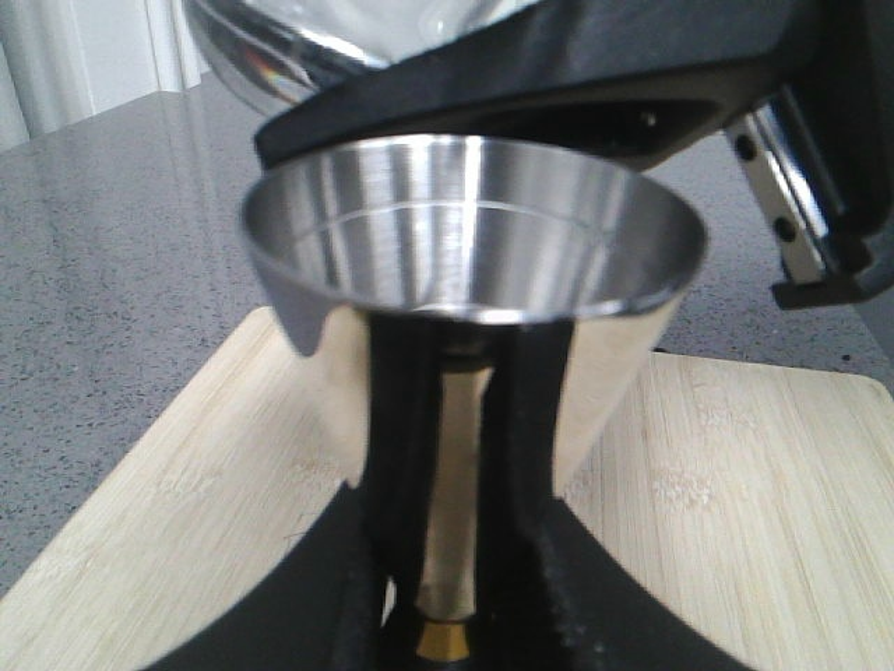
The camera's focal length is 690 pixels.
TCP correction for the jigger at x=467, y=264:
Right by 0.3 centimetres and up by 4.3 centimetres
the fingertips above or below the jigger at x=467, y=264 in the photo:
Below
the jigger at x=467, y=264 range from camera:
10.0 centimetres
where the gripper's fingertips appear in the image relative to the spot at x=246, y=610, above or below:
Above
